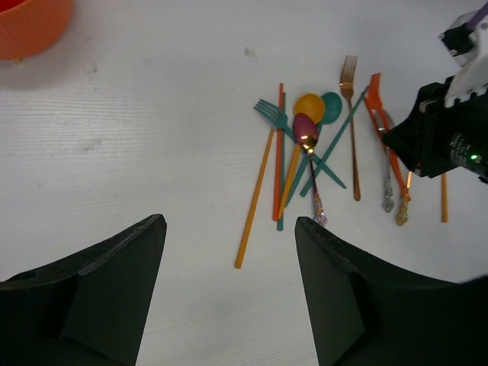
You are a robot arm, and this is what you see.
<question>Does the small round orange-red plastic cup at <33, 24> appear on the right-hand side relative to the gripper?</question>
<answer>No.</answer>
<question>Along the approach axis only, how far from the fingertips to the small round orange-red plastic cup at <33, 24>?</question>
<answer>Approx. 0.20 meters.</answer>
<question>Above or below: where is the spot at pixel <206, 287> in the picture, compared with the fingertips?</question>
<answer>Below.</answer>
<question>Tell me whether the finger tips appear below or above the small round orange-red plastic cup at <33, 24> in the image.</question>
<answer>Below.</answer>
